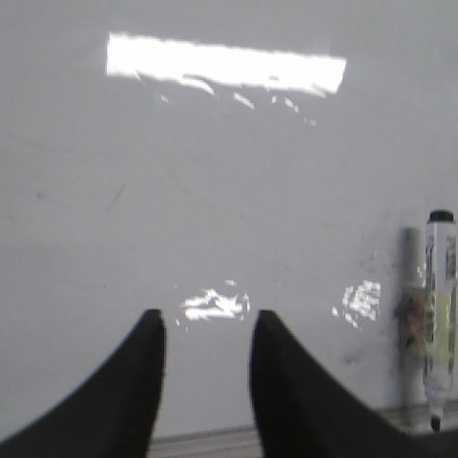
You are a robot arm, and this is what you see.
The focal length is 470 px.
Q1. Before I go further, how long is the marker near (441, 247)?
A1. 0.134 meters.

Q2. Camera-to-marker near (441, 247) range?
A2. 0.285 meters.

